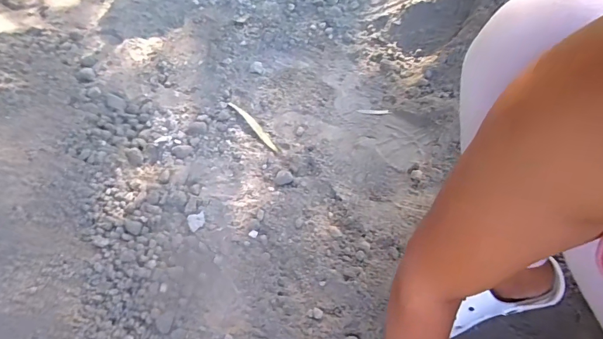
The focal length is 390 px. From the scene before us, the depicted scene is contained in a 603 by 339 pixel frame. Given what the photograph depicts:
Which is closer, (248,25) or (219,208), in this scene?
(219,208)

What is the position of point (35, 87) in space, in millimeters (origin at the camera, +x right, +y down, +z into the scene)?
(-530, -162, 781)

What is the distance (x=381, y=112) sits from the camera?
2.751ft

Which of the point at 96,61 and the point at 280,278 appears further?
the point at 96,61

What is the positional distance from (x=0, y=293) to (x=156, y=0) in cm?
82.4

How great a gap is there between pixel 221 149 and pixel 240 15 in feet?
1.37

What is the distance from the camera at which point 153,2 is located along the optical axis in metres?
1.06

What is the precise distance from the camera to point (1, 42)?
2.860 ft

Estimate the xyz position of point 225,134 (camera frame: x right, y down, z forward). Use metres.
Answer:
(-0.155, -0.073, 0.804)

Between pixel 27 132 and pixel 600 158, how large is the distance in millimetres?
830

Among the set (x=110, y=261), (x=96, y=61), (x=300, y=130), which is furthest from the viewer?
(x=96, y=61)

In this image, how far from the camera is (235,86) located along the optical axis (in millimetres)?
874

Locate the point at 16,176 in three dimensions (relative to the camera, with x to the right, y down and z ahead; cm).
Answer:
(-47.3, 1.1, 65.1)

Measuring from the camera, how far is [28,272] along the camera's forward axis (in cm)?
57.2

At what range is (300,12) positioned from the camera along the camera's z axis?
996 mm

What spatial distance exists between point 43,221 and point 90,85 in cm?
32.7

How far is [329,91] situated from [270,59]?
6.61 inches

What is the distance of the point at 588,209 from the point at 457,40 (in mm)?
710

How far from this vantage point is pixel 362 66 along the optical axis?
0.92 m

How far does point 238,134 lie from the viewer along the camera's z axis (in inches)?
31.77

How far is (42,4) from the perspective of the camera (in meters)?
1.05

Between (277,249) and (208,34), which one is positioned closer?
(277,249)

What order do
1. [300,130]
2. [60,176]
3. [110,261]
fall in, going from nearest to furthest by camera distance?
1. [110,261]
2. [60,176]
3. [300,130]
